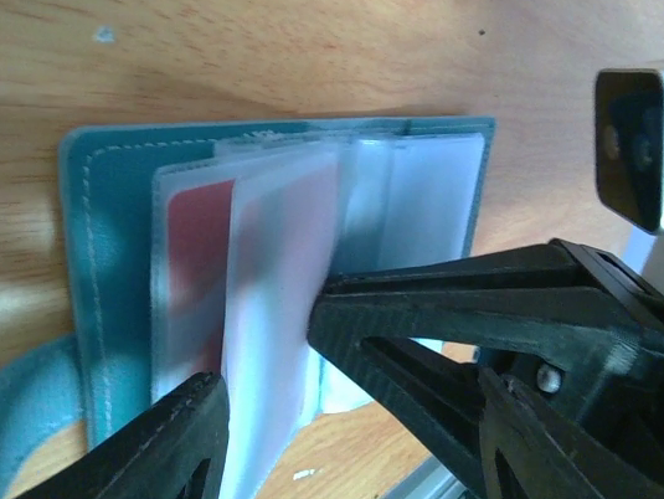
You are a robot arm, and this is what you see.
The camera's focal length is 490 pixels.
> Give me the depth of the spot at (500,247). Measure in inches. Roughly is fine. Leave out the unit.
10
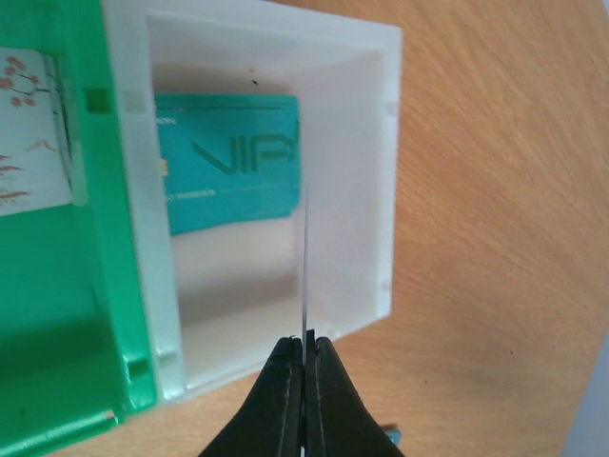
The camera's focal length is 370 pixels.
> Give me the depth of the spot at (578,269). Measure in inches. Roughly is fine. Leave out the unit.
21
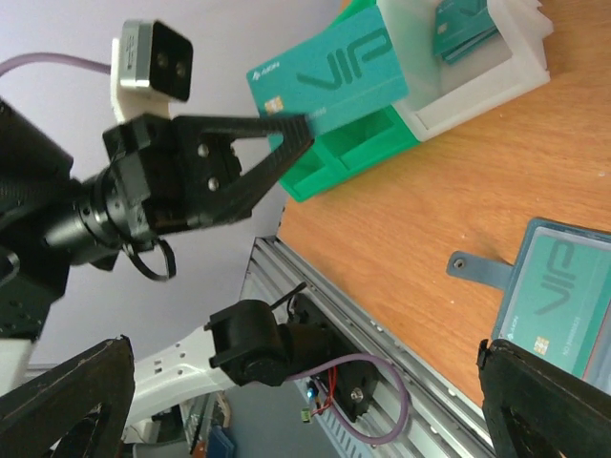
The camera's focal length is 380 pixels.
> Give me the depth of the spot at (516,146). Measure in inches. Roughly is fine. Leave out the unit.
12
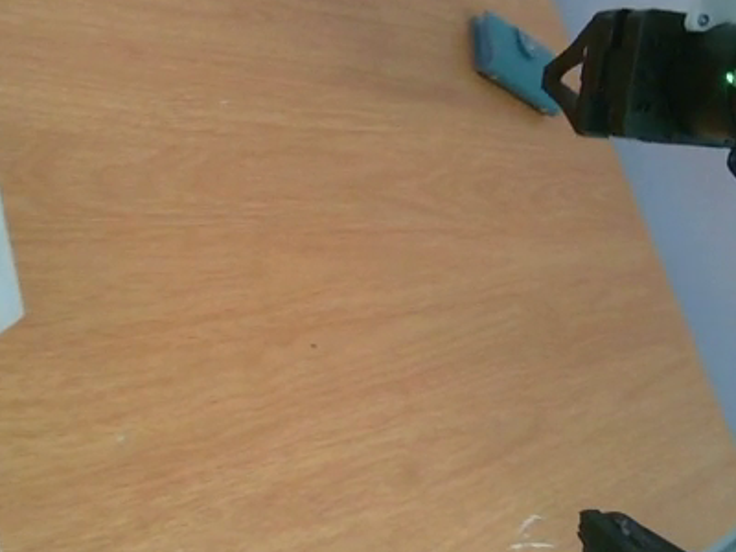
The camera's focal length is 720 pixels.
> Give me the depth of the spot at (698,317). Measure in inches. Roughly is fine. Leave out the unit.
32
